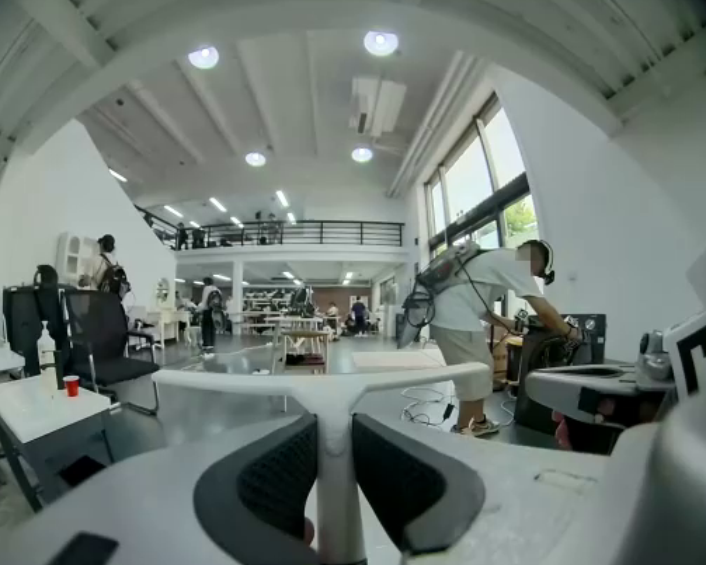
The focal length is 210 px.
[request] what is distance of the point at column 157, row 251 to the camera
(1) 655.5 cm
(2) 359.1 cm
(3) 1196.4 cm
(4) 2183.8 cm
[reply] 2
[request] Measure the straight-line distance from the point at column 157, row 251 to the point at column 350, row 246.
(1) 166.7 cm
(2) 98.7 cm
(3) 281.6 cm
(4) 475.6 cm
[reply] 4
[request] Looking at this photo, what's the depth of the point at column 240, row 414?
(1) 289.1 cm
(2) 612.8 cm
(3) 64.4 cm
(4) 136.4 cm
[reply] 4
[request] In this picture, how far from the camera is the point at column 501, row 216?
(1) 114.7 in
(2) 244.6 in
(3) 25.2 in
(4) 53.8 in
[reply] 1
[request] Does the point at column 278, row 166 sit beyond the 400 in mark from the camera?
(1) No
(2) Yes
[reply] 1
